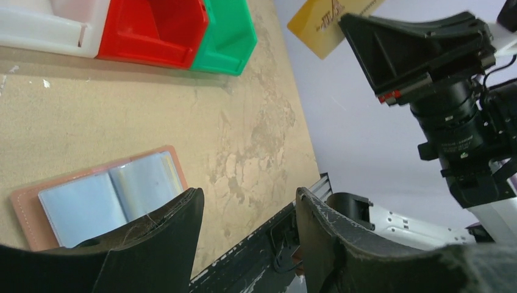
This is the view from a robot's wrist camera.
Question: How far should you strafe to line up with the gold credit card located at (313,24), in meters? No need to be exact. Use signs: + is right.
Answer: +0.06

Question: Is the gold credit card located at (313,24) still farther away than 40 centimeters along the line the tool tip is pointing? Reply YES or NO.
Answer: NO

